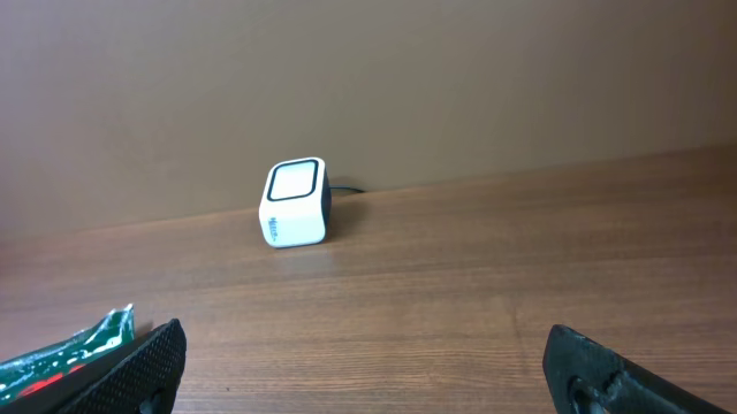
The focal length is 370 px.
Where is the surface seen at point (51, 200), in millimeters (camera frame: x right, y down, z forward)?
(-615, -10, 724)

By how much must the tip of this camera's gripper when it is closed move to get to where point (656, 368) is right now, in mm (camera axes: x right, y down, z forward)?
(207, 81, 167)

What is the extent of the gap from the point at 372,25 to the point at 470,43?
0.14 meters

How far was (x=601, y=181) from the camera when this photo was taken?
1.683ft

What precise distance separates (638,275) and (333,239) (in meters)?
0.34

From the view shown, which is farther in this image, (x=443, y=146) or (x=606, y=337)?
(x=443, y=146)

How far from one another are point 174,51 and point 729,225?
73.6 centimetres

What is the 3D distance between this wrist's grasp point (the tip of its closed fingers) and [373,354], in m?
0.25

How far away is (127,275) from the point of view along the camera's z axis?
540 mm

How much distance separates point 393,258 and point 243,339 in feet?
0.61

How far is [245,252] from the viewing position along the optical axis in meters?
0.53

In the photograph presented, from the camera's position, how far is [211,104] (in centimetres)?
59.6

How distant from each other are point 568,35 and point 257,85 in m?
0.45

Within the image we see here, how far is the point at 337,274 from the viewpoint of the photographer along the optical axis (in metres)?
0.44

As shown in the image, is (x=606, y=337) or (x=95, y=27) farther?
(x=95, y=27)

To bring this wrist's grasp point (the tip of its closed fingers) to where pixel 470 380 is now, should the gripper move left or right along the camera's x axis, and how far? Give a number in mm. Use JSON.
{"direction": "right", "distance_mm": 80}

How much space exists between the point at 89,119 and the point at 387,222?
542 millimetres

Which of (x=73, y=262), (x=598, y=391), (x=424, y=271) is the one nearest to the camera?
(x=598, y=391)

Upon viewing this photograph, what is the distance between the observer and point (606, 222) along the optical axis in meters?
0.43

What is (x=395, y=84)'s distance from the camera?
1.804 ft

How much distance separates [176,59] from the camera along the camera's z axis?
569mm

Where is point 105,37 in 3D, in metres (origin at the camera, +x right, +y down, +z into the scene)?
(-0.398, -0.258, 0.566)

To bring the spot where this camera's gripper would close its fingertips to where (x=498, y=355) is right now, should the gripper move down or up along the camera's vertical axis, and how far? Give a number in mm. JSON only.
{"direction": "down", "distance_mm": 86}

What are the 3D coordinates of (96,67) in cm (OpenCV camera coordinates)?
(-42.9, -22.1, 59.0)

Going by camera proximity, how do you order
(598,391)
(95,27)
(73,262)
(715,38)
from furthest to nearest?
1. (73,262)
2. (95,27)
3. (715,38)
4. (598,391)

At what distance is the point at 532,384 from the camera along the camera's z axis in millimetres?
270

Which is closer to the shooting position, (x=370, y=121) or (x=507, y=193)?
(x=507, y=193)
